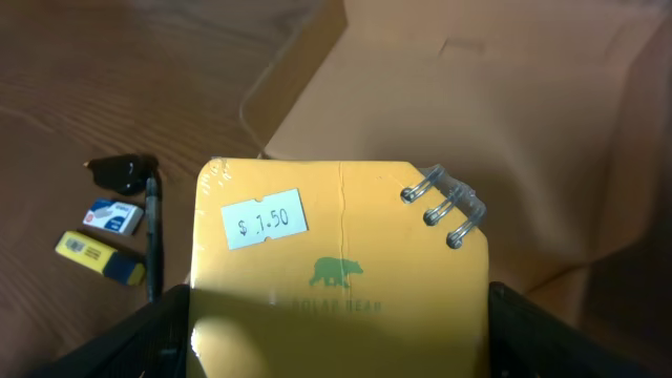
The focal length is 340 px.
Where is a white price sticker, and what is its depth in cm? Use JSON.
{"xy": [271, 218], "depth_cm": 8.8}
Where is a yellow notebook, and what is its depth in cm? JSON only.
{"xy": [339, 264], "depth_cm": 8.5}
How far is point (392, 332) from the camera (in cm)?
8.2
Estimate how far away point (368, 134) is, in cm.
21.9
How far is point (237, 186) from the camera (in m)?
0.091
